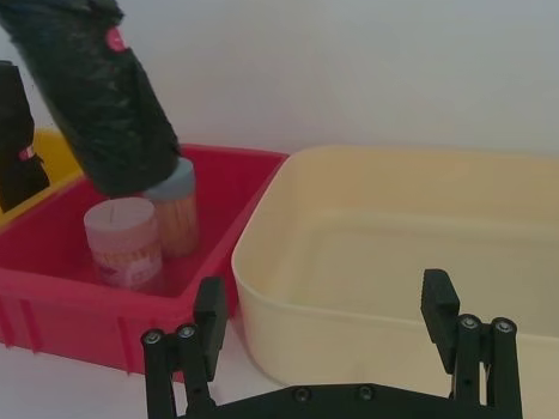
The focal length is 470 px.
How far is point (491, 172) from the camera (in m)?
0.473
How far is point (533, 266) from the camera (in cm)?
42.7
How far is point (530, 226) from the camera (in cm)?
47.9
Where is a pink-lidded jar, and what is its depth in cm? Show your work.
Pixel: (122, 225)
Endpoints: (91, 250), (159, 238)
Apparent size = √((159 − 91)² + (250 − 238)²) = 69 px
Actual size ≈ 4.7 cm
Depth = focal length × actual size ÷ apparent size = 470 × 4.7 ÷ 69 = 32.0 cm
